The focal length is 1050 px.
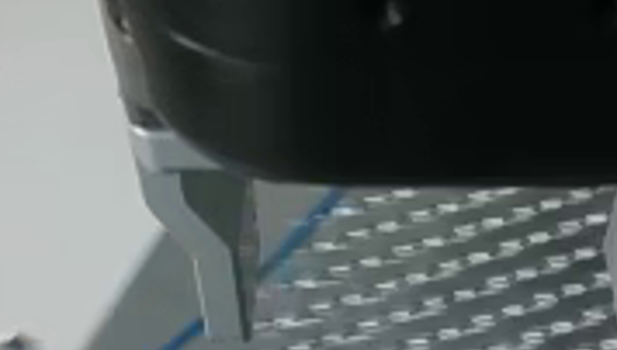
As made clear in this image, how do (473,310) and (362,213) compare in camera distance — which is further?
(362,213)

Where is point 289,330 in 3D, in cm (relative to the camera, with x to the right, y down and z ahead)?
(-0.7, 5.9, 39.5)

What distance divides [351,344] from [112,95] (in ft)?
0.598

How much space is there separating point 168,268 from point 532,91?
34.0 centimetres

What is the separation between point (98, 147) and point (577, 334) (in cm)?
22.3

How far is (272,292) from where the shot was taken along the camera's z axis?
0.406 m

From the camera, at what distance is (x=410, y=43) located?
0.261 ft

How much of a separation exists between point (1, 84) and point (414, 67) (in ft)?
1.464

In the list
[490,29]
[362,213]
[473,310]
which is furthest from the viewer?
[362,213]

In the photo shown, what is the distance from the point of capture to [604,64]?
8.1cm

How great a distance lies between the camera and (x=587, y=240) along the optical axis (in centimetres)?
43.0

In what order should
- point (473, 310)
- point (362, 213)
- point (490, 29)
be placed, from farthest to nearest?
point (362, 213) → point (473, 310) → point (490, 29)

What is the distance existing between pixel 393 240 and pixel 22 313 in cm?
14.8

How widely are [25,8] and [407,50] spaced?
490 millimetres

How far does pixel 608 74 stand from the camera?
8.2cm

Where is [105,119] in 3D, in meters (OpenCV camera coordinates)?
(-0.092, -0.025, 0.487)

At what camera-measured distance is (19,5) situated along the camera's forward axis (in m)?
0.543

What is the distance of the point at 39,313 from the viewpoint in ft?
1.336

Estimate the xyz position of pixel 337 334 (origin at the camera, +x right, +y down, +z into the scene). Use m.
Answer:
(0.011, 0.060, 0.394)

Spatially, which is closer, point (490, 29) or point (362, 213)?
point (490, 29)

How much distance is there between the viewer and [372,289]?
0.410 metres

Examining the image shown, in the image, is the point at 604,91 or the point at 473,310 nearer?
the point at 604,91

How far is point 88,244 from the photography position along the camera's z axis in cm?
43.3
